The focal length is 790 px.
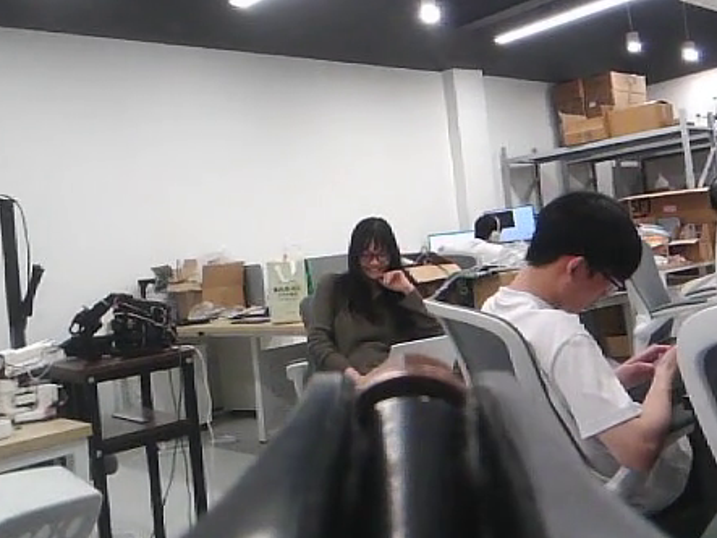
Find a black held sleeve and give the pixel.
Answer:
(418, 506)

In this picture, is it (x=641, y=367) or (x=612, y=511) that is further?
(x=641, y=367)

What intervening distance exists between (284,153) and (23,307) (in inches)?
165.64

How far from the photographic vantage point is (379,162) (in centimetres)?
675.8

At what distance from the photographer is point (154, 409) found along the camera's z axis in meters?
2.53

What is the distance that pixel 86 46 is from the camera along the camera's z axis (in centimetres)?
554.4

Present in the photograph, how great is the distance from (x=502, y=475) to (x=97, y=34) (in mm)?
6019

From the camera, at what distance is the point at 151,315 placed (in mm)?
2264

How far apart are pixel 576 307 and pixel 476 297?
2104 millimetres

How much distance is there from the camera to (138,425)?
7.545ft

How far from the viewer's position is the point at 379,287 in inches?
135.68

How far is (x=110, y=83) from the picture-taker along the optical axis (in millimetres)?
5617

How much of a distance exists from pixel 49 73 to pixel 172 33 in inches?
36.94

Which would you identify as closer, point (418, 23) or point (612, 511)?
point (612, 511)

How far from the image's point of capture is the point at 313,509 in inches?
3.26

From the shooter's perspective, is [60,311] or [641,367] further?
[60,311]

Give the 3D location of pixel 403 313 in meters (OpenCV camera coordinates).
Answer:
(0.193, 0.189, 3.385)

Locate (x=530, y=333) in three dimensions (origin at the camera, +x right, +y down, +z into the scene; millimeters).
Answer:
(382, 142, 1755)
